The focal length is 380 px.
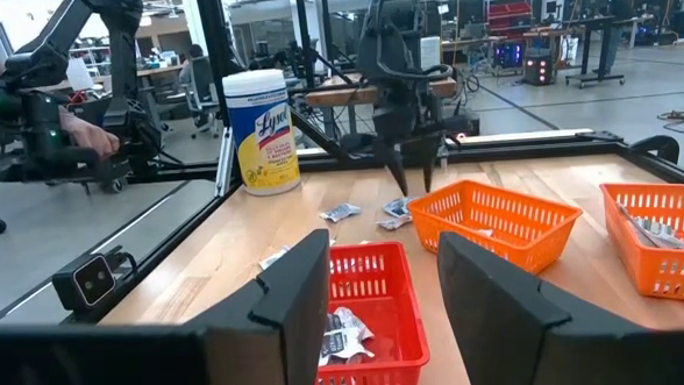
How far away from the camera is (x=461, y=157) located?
83.9cm

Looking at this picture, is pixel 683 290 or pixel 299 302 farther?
pixel 683 290

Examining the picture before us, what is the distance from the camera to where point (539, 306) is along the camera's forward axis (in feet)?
0.203

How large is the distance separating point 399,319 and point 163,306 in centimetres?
27.6

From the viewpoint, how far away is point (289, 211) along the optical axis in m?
0.679

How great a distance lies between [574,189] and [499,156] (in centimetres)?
21.4

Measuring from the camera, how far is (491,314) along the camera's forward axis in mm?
72

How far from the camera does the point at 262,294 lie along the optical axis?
0.226 ft

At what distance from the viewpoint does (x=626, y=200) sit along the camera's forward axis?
1.574 ft

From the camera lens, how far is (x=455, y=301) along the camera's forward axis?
0.298 feet

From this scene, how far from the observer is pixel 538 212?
468 mm

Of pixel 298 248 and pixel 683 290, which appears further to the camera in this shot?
pixel 683 290

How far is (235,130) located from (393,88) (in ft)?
1.139

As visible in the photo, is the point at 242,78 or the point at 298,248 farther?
the point at 242,78

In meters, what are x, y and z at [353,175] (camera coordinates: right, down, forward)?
(0.024, -0.038, 0.826)

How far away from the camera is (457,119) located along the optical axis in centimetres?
50.1

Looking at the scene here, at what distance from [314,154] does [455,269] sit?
81.6cm

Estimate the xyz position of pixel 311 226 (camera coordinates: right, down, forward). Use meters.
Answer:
(-0.050, 0.055, 0.613)

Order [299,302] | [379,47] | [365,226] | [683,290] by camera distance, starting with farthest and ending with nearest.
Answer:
[365,226] > [379,47] > [683,290] > [299,302]

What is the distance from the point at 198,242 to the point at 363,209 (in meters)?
0.274

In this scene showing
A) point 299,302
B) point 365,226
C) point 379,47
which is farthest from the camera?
point 365,226

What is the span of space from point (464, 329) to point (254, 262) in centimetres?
46.6

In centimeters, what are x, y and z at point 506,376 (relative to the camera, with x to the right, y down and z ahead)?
(3.0, 3.4, 6.8)
